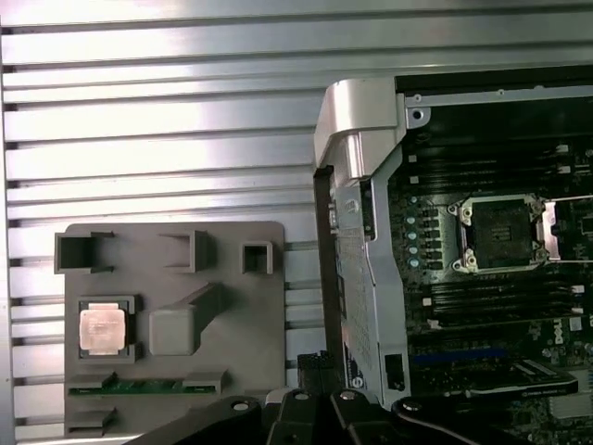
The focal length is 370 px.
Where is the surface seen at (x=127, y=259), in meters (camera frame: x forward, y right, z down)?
(0.366, -0.167, 0.033)

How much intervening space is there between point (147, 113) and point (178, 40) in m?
0.083

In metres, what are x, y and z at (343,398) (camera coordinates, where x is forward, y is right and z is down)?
(0.113, 0.015, 0.053)

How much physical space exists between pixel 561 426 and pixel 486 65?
1.228 feet

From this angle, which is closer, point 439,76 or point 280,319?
point 439,76

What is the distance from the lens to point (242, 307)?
0.367 metres

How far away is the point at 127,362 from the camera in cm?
35.0

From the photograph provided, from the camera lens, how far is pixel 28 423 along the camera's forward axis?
0.365 meters

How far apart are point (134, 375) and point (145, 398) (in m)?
0.025

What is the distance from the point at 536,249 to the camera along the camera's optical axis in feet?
1.169

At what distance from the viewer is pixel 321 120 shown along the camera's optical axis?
0.261m

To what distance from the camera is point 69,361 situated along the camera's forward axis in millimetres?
361

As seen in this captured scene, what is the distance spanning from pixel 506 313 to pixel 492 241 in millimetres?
72

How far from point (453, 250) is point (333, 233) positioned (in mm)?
121

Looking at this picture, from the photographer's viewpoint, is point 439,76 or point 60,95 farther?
point 60,95

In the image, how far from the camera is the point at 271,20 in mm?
383

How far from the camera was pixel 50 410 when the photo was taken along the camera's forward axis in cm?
36.5

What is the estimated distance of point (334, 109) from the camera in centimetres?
21.5

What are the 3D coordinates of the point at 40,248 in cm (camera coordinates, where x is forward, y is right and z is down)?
(37.1, -25.9, 2.3)

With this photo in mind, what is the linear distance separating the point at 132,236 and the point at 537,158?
1.348 ft

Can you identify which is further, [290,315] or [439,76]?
[290,315]
